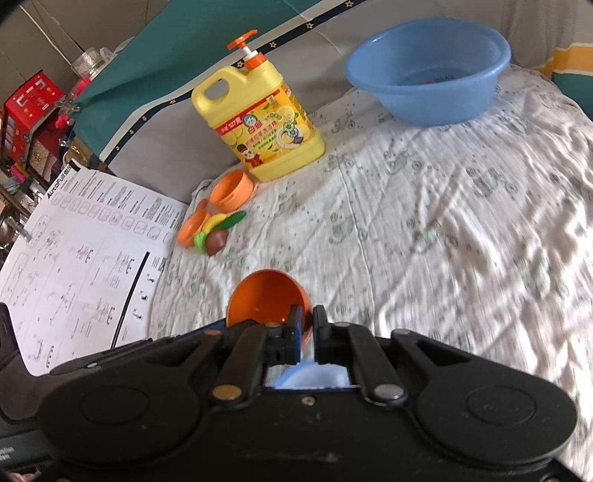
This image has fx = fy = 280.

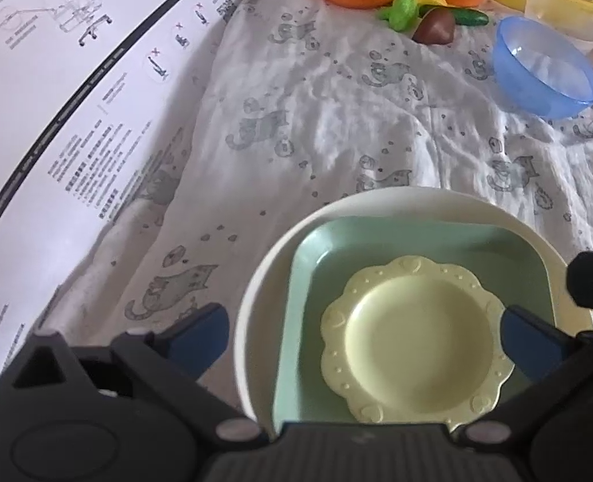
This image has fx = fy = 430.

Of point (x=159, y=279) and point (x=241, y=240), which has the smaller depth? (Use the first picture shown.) Between point (x=241, y=240) and point (x=159, y=279), the nearer to the camera turns out to be point (x=241, y=240).
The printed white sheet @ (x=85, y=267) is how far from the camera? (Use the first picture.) Seen from the camera, the printed white sheet @ (x=85, y=267) lies at a depth of 50.0 centimetres.
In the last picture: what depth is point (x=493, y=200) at The range from the camera to point (x=493, y=200) is 25.2 centimetres.
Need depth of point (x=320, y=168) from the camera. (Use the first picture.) The distance between the lens and point (x=320, y=168) is 42.9 centimetres.
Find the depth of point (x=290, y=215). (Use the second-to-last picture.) Point (x=290, y=215) sits 40.4 centimetres from the camera.
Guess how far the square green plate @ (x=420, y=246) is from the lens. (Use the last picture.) The camera's distance to the square green plate @ (x=420, y=246) comes out to 22.9 centimetres.
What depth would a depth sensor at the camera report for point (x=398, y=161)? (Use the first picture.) The scene depth at point (x=398, y=161) is 35.6 centimetres.
